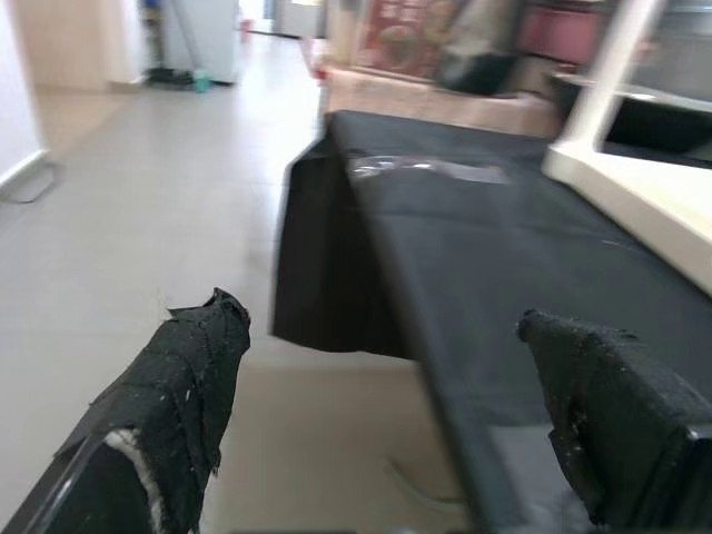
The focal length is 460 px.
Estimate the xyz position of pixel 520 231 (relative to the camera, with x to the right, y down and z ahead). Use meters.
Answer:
(0.150, -0.038, 0.431)

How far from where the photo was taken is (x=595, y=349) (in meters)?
0.078

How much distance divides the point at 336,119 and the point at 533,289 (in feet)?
1.465

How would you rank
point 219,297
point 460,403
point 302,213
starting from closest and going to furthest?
point 219,297
point 460,403
point 302,213

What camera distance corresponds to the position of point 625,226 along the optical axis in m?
0.486

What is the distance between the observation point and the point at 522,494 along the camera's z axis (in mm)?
202

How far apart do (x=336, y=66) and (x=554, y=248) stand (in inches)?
31.00

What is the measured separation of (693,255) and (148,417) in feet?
1.570

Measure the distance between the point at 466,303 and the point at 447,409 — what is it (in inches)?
3.97

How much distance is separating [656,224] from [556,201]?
10.5 cm

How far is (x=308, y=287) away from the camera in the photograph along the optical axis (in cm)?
90.5

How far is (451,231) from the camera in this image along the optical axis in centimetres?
40.6

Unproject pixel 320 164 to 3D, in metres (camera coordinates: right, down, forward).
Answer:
(-0.068, -0.177, 0.747)

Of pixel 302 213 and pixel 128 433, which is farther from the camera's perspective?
pixel 302 213

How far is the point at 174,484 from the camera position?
6.8cm

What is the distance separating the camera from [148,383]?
0.067 m

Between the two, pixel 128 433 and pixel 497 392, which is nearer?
pixel 128 433

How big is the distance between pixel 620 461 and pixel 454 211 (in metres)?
0.385

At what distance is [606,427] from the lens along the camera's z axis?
73mm

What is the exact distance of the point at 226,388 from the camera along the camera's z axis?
3.46 inches

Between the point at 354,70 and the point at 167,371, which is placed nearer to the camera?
the point at 167,371

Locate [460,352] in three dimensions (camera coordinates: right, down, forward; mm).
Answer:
(59, 49, 275)

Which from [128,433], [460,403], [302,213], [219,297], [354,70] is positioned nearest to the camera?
[128,433]
